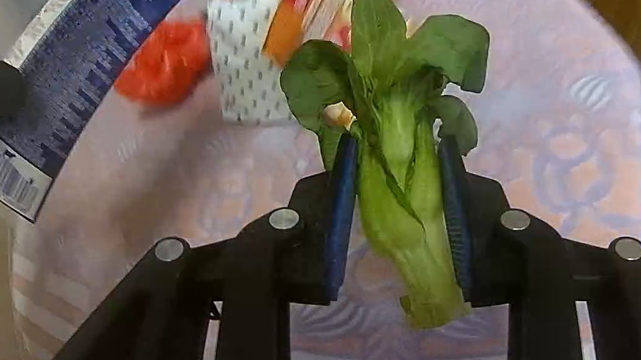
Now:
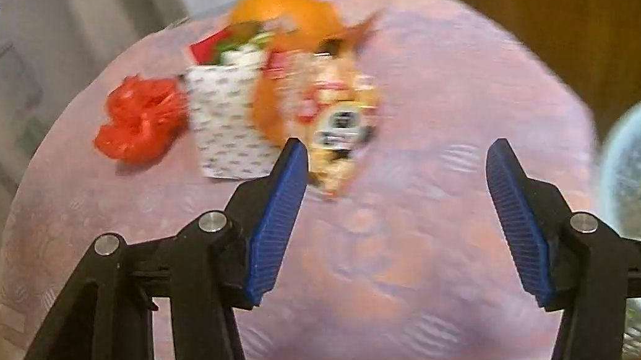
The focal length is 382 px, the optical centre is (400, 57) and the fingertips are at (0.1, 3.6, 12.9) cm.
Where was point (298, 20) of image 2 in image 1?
out of view
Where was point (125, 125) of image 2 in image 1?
[147, 67]
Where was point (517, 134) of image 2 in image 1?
[564, 89]
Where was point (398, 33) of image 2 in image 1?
out of view
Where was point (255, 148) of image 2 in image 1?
[277, 87]
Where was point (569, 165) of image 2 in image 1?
[621, 125]
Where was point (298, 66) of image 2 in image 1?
[327, 1]
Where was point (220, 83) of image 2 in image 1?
[243, 15]
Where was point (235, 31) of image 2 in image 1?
out of view
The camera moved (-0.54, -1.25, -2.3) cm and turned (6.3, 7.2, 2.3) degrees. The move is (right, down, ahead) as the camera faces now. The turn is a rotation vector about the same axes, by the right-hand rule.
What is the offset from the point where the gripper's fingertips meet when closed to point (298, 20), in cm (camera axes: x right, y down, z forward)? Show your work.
Same point in image 1: out of view, so can't triangulate
Estimated depth ≈ 29.4 cm
Right of the camera ≈ -8.0 cm
Down from the camera ≈ -2.9 cm
Offset = (right, down, depth) - fingertips = (-8.0, -2.9, 29.4) - (0.1, 3.6, 12.9) = (-8.1, -6.5, 16.5) cm
Between the fingers? no
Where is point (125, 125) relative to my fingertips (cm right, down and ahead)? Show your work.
Same point in image 1: (147, 67)
Lens distortion: too large to triangulate
Estimated depth ≈ 25.3 cm
Right of the camera ≈ -22.7 cm
Down from the camera ≈ 5.7 cm
Offset = (right, down, depth) - fingertips = (-22.7, 5.7, 25.3) - (0.1, 3.6, 12.9) = (-22.8, 2.1, 12.4) cm
Between the fingers? no
